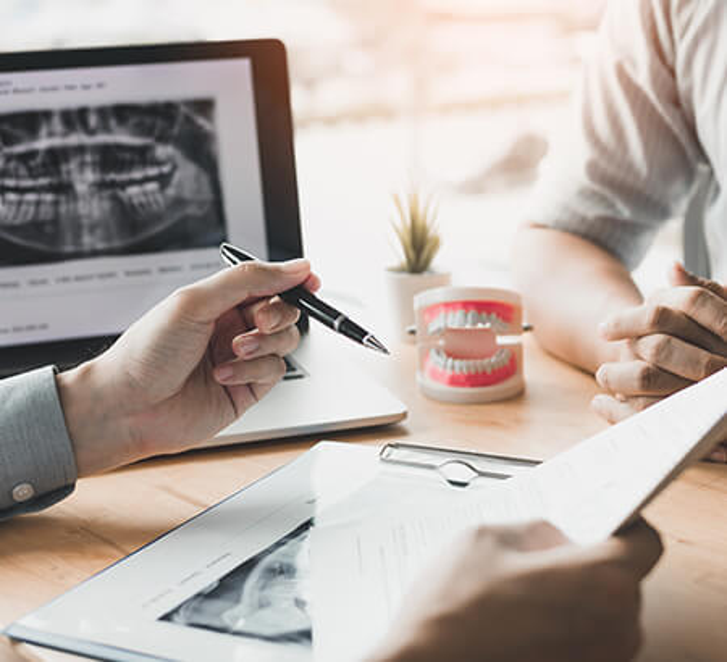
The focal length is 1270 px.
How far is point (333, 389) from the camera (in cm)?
102.9
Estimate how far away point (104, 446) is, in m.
0.895
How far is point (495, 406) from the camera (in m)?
1.029
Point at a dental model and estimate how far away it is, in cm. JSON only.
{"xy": [469, 344], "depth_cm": 104.8}
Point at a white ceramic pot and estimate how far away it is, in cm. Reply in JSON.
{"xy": [406, 296], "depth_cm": 120.4}
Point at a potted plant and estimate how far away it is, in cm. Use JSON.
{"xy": [414, 255], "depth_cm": 121.6}
